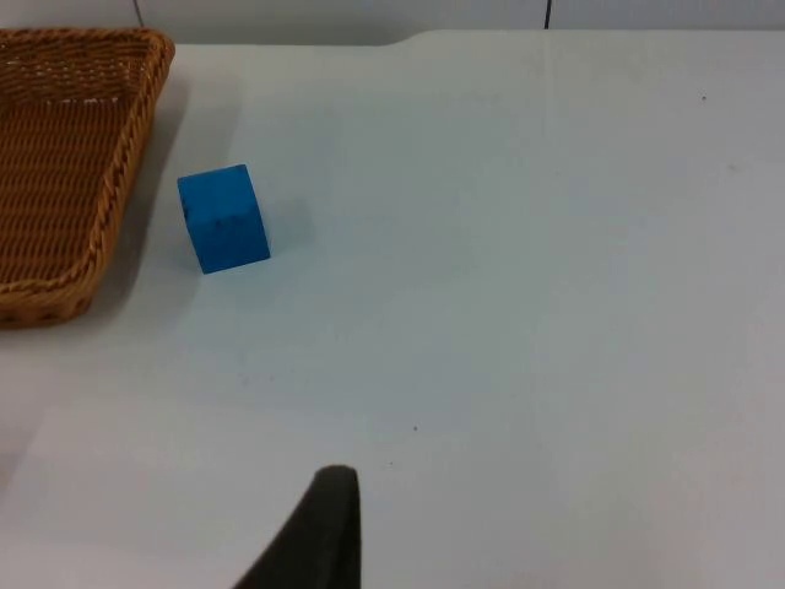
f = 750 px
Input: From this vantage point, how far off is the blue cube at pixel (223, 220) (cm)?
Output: 50.0 centimeters.
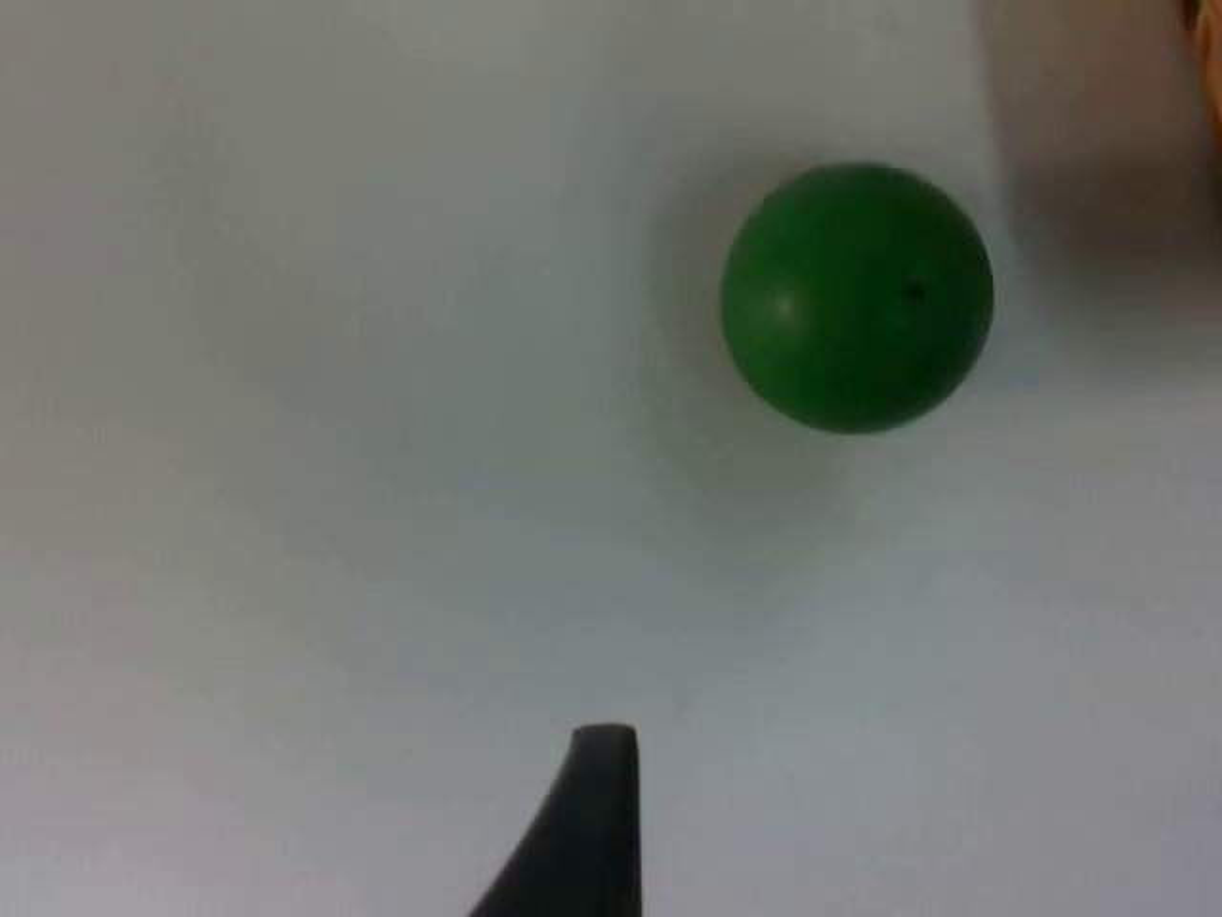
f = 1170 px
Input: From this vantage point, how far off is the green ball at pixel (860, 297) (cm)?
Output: 17.8 centimeters.
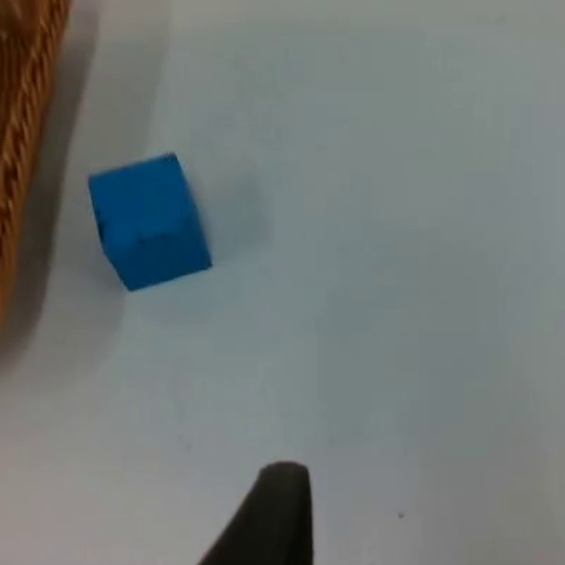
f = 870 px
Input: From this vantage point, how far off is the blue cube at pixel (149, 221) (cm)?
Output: 45.4 centimeters.
